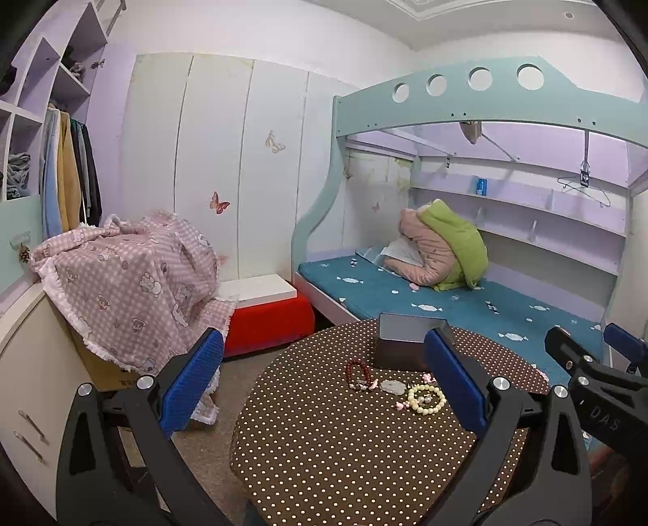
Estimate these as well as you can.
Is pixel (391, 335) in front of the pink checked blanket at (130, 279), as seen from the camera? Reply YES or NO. YES
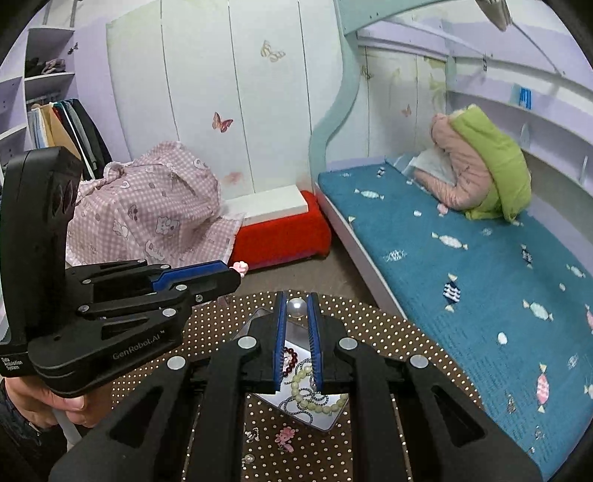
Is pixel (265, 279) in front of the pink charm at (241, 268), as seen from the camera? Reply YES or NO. NO
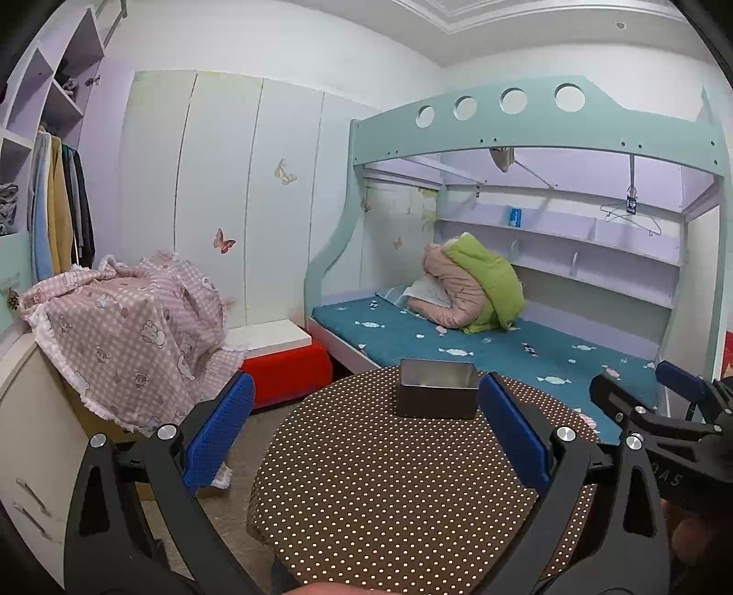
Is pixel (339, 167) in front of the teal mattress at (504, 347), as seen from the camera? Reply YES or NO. NO
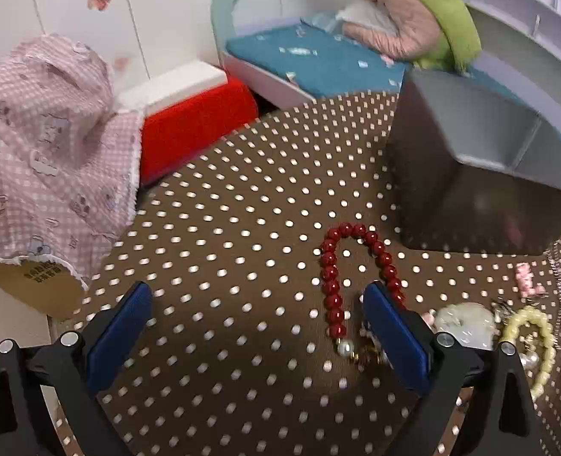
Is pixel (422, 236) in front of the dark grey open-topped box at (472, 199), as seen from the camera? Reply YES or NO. NO
